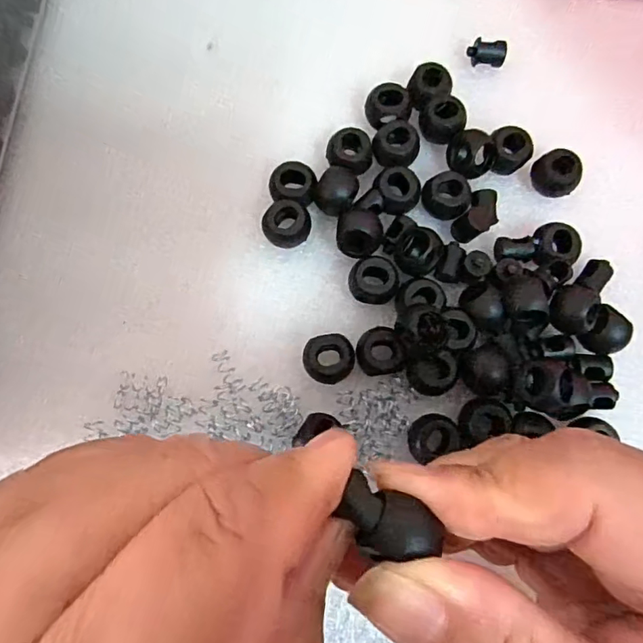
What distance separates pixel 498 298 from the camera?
17.6 centimetres

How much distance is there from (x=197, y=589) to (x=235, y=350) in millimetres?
120

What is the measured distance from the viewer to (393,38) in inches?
8.50

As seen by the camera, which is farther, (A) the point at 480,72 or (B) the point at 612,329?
(A) the point at 480,72

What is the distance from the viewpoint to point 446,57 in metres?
0.21

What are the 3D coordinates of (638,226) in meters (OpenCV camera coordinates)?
(0.125, -0.037, 0.201)

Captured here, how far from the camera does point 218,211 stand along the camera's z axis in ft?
0.66

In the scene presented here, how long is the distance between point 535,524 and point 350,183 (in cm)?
13.3

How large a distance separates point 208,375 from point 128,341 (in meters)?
0.03

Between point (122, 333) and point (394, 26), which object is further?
point (394, 26)

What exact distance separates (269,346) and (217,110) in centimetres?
10.1

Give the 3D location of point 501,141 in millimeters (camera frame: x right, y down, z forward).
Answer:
(68, -68, 192)

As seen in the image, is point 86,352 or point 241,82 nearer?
point 86,352

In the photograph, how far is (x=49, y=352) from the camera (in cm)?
18.4

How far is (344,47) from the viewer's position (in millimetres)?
215

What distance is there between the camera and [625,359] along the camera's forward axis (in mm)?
191

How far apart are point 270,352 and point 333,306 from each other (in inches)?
1.17

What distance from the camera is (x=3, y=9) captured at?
0.600 feet

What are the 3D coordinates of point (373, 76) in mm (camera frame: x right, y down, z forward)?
(22, -103, 213)

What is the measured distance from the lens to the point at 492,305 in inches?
6.98
